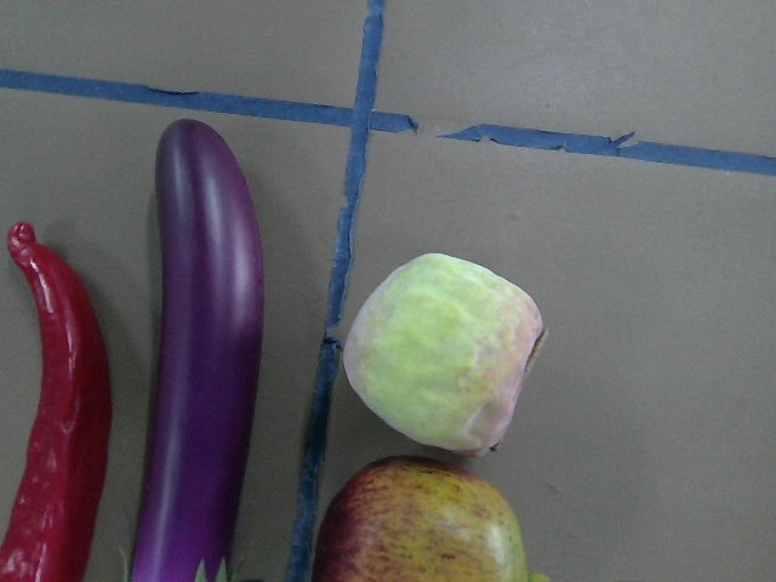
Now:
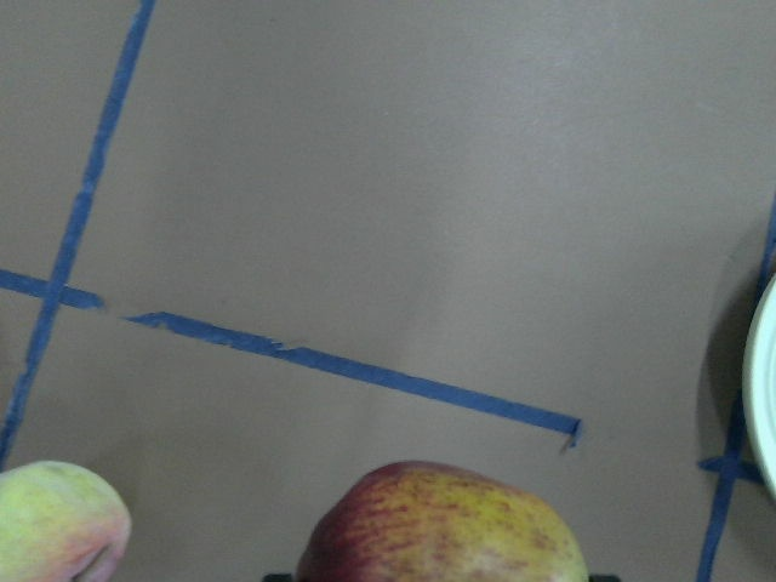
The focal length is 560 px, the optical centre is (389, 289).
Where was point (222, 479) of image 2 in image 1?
[589, 293]
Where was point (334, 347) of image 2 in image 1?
[678, 137]
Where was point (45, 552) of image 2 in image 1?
[515, 310]
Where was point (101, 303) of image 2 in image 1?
[415, 124]
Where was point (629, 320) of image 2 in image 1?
out of view
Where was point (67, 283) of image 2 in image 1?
[374, 107]
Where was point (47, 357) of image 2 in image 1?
[368, 186]
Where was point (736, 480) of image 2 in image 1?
out of view
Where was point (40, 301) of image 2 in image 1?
[348, 130]
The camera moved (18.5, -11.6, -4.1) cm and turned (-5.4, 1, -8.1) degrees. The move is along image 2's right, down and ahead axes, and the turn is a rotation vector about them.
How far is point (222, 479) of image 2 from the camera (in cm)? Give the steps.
Match in image 1: (589, 293)
Lens distortion: small
Without the rotation = (589, 293) rotated by (5.4, -1, 8.1) degrees = (580, 268)
Parallax in x = 580 - 222 = 358 px
Pixels from centre = 580 - 389 = 191 px
Depth = (focal length × move right - pixels from centre × move ahead) / parallax = (560 × 18.5 - 191 × (-4.1)) / 358 = (10360 - (-783.1)) / 358 = 11143.1 / 358 = 31.1 cm
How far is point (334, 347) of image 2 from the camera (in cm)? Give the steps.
Match in image 1: (678, 137)
Lens distortion: small
Without the rotation = (678, 137) rotated by (5.4, -1, 8.1) degrees = (696, 124)
Parallax in x = 696 - 334 = 362 px
Pixels from centre = 696 - 389 = 307 px
Depth = (focal length × move right - pixels from centre × move ahead) / parallax = (560 × 18.5 - 307 × (-4.1)) / 362 = (10360 - (-1258.7)) / 362 = 11618.7 / 362 = 32.1 cm
